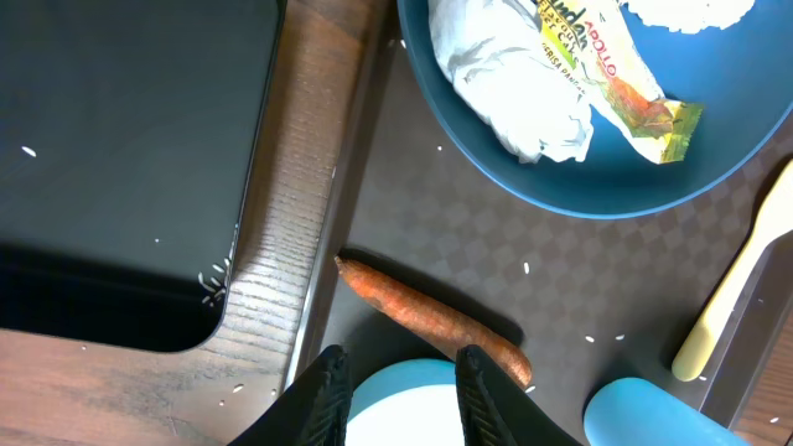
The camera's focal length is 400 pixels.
(1) Question for the scene: gripper goes 19cm ahead in its facing direction — is the carrot near (434,317) still beyond it? (Y/N)
Solution: N.
(2) what sideways move puts the gripper in line with the yellow-green wrapper near (620,87)? In centimetres, please.
Solution: I need to move sideways to line up with the yellow-green wrapper near (620,87), and the move is 11.6cm right.
(3) Would you say the carrot near (434,317) is left or right of the gripper?
Solution: In this image, the carrot near (434,317) sits on the gripper's right.
(4) Along the approach axis only, how far from the fingertips to the yellow-green wrapper near (620,87)? In centimetres, please.
Solution: To be level with the yellow-green wrapper near (620,87), the gripper must still advance 14.8cm.
(5) Find the gripper-frame vertical offset from the pointing axis to the yellow-green wrapper near (620,87). In centimetres, please.
Solution: Looking through the wrist camera, the vertical separation between the gripper's forward line and the yellow-green wrapper near (620,87) is 4.4cm up.
